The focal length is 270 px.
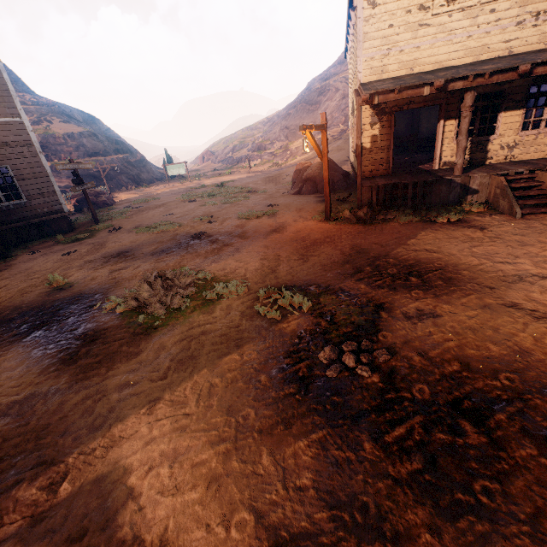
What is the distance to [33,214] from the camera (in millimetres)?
12453

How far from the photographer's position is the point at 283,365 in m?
3.74

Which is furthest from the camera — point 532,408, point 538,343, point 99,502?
point 538,343

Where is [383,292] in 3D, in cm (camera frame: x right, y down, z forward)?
(203, 35, 504)

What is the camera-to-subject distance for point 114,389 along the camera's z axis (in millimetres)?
3703

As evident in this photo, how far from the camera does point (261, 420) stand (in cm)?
302

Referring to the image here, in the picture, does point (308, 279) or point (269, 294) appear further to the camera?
point (308, 279)

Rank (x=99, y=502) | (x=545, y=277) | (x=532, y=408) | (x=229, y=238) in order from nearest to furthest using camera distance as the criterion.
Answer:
1. (x=99, y=502)
2. (x=532, y=408)
3. (x=545, y=277)
4. (x=229, y=238)

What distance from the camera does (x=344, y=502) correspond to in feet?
7.41

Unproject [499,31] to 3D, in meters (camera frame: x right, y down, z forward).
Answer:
(7.06, -7.57, 8.54)

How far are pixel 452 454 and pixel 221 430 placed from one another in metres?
2.23

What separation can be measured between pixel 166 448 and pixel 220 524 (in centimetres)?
98

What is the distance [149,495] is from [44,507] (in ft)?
3.27

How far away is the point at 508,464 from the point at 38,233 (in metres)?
17.0

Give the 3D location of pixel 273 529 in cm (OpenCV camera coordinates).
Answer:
(0, 202, 216)

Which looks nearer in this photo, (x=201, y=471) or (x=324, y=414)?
(x=201, y=471)

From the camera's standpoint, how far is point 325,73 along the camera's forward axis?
54656 millimetres

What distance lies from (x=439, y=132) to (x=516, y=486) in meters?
11.1

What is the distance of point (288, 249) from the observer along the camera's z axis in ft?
25.5

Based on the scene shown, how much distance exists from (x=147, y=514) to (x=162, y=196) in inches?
899

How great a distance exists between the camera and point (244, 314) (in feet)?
16.5

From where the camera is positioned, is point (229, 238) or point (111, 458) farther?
point (229, 238)

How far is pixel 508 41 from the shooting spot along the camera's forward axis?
28.2ft
